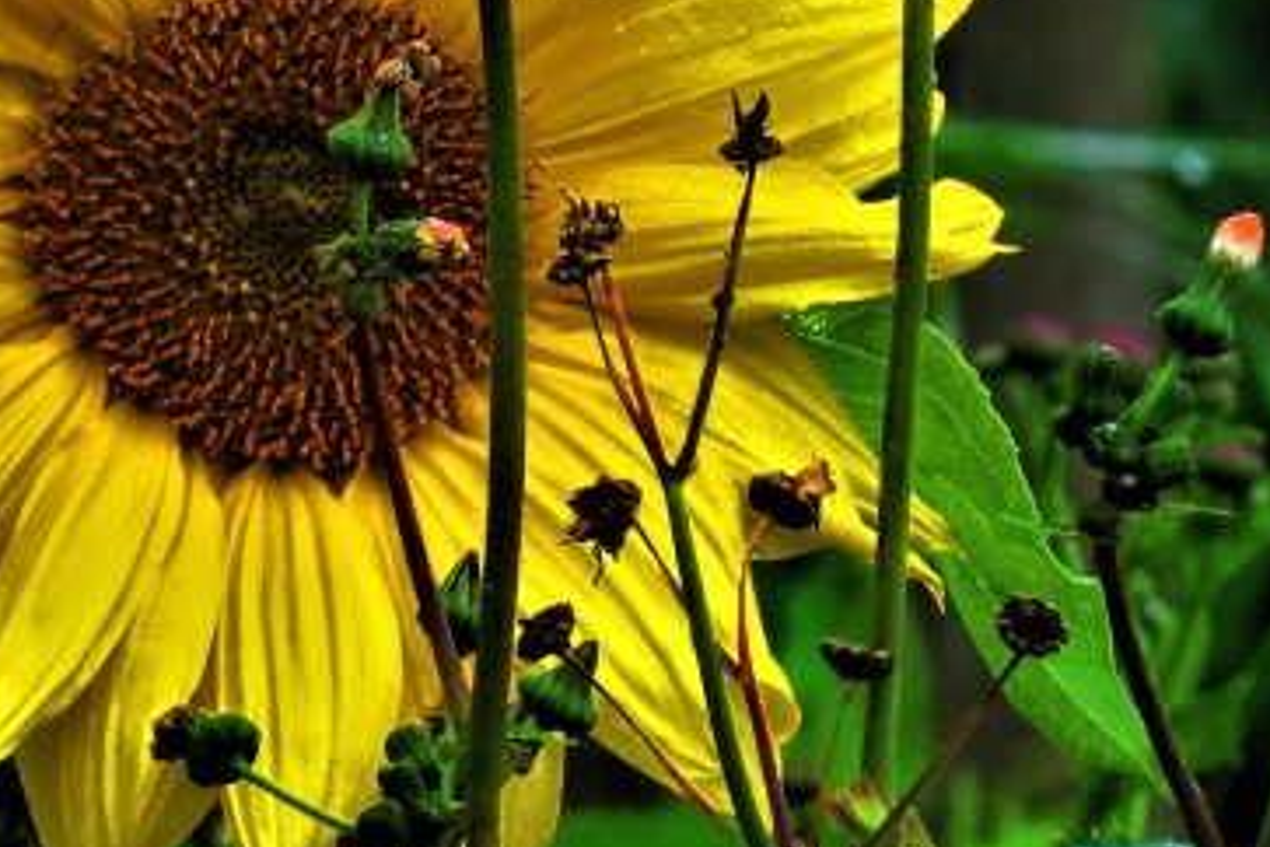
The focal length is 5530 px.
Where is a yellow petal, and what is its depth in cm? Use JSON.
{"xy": [781, 236], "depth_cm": 63.1}
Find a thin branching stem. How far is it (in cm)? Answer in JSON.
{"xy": [411, 537], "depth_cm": 57.4}
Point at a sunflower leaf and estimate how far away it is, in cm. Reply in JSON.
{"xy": [988, 530], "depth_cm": 62.7}
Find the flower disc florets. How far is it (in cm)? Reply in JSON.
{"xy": [250, 225], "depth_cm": 67.8}
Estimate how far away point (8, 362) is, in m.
0.655
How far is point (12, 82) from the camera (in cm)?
67.3
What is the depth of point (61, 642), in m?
0.628
